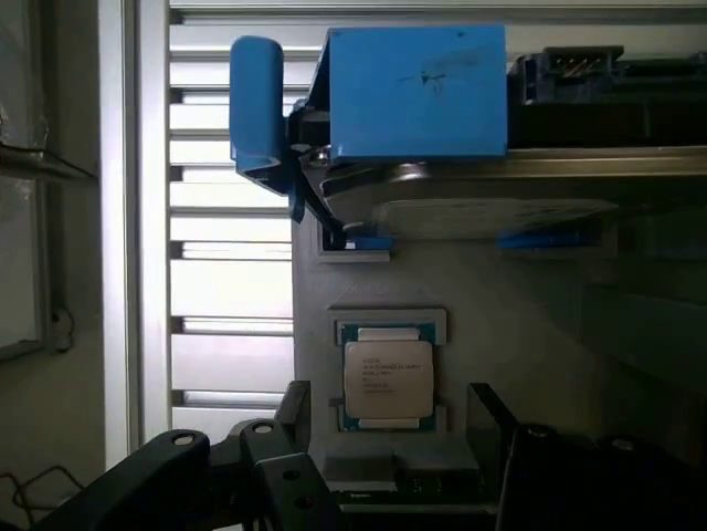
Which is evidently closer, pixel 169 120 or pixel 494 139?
pixel 494 139

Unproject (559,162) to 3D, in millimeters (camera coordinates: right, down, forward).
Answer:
(33, -17, 69)

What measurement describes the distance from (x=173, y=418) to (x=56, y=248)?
1.051m

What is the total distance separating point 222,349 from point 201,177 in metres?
0.091

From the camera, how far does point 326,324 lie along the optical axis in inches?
8.60

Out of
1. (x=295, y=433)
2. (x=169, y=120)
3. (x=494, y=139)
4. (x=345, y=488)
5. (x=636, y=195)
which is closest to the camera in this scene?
(x=494, y=139)

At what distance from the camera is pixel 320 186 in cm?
9.0

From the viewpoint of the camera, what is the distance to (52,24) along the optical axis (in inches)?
39.77

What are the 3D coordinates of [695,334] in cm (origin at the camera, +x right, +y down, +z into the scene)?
(10.8, 2.0, 13.6)

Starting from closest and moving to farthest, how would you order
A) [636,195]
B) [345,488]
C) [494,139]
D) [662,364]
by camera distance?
1. [494,139]
2. [636,195]
3. [662,364]
4. [345,488]

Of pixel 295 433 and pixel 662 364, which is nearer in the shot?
pixel 295 433

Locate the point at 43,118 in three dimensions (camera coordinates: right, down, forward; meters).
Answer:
(-0.689, -0.338, 0.959)

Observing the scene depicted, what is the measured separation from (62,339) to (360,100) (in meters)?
1.240

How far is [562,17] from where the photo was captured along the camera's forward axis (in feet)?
0.707

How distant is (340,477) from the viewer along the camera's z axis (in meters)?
0.205

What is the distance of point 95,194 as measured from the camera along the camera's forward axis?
1049 millimetres

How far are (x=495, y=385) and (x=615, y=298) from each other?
2.75 inches

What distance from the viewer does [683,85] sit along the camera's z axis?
0.066 metres

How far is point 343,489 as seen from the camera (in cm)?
20.0

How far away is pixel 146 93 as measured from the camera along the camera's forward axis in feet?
0.740

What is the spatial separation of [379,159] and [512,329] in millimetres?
175

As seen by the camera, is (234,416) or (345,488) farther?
(234,416)

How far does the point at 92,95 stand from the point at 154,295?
102.1 centimetres
